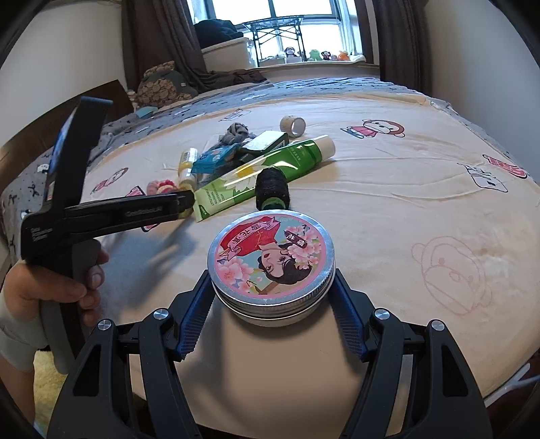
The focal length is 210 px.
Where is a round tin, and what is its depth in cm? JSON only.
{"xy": [270, 262], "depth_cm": 9.9}
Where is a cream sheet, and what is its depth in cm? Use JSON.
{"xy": [432, 242], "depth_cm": 11.9}
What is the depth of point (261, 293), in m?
0.087
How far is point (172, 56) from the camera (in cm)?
119.2
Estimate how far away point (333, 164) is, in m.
0.219
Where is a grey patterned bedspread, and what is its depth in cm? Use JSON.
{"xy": [126, 130], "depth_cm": 92.3}
